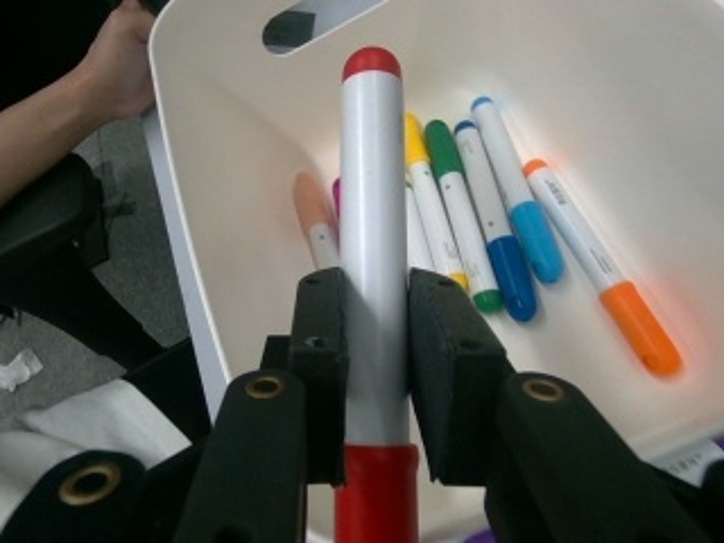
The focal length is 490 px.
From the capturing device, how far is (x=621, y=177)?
252mm

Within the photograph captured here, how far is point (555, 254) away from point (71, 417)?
1.330 ft

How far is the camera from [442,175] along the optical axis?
301 mm

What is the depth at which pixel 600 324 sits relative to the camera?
0.255 meters

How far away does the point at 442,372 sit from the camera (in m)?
0.079

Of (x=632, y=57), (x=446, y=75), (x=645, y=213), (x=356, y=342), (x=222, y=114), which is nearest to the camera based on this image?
(x=356, y=342)

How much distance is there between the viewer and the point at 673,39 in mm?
181

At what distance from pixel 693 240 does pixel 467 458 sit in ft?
0.627

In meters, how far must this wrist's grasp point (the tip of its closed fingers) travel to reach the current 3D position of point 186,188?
0.108

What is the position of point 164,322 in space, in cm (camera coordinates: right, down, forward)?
(-48.2, 12.4, 116.0)

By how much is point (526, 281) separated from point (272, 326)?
0.140 metres

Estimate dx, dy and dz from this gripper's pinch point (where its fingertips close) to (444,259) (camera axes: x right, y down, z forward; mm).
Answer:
(46, -16, 170)

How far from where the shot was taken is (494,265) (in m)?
0.273

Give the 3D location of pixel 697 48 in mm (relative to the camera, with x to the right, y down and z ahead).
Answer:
(112, -74, 172)

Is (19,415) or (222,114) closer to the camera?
(222,114)

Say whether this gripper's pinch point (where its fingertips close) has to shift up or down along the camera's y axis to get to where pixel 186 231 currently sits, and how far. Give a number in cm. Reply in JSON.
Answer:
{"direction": "up", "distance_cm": 2.3}

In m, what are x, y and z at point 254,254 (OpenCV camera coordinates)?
(-0.049, -0.008, 0.219)

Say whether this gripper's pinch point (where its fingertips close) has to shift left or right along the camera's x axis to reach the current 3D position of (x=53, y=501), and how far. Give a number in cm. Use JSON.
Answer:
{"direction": "left", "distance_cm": 3.5}

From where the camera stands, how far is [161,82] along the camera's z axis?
0.699ft

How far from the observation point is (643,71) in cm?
20.3

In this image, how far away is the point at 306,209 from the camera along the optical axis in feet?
1.042

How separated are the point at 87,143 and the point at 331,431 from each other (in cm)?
172.4

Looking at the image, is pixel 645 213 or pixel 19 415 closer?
pixel 645 213

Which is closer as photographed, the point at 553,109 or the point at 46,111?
the point at 553,109

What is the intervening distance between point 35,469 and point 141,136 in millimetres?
1296

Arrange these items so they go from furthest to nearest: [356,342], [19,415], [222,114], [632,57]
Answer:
[19,415]
[222,114]
[632,57]
[356,342]

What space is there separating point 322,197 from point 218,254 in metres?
0.152
